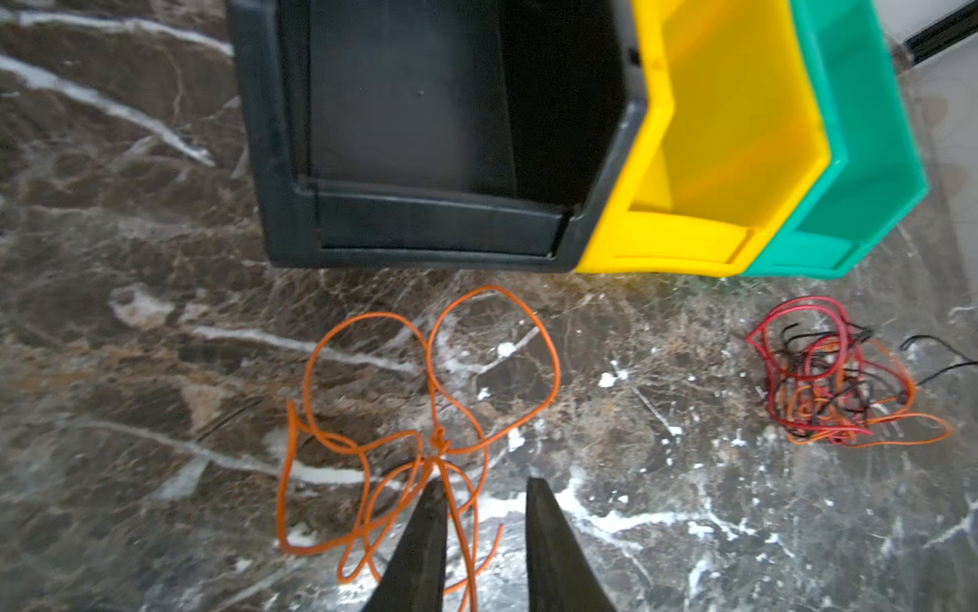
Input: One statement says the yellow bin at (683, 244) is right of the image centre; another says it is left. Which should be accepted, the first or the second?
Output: the first
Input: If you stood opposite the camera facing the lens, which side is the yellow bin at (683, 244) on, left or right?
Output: left
